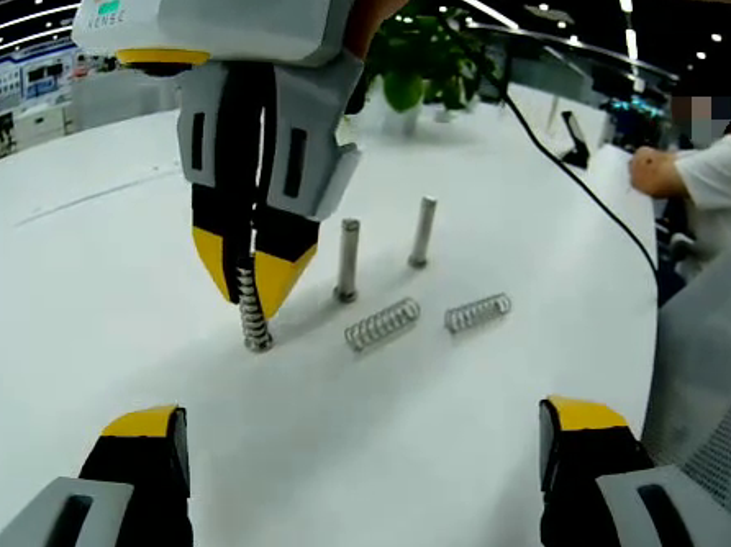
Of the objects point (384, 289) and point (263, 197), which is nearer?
point (263, 197)

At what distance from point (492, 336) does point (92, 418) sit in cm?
25.8

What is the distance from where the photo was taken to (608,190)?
597mm

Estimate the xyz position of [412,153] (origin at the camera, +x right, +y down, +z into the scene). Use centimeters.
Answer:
(8.4, -21.3, 58.9)

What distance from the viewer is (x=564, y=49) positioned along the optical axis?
12.829 feet

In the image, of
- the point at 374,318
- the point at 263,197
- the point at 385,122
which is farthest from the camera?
the point at 385,122

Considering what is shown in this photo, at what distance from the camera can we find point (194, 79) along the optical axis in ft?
0.387

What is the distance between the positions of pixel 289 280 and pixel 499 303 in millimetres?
160

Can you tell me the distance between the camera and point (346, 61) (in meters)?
0.099

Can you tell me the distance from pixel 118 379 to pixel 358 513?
15.2cm

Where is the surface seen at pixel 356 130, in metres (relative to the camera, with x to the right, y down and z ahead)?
(-0.019, -0.309, 0.706)

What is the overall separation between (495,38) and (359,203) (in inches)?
227.92

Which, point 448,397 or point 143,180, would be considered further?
point 143,180

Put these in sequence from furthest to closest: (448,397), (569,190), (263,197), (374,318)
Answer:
(569,190) > (374,318) > (448,397) > (263,197)

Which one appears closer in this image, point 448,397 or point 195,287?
point 448,397

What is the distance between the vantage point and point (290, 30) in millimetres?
69

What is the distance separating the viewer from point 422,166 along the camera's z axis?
53.2 centimetres

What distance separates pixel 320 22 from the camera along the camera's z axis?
7.3cm

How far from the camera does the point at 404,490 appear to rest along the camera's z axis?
5.46 inches

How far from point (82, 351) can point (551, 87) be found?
19.559ft

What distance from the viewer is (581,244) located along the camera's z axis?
36.3 cm

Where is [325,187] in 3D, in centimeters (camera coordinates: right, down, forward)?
(-1.5, -3.2, 12.8)

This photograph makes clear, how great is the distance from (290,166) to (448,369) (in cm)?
14.9
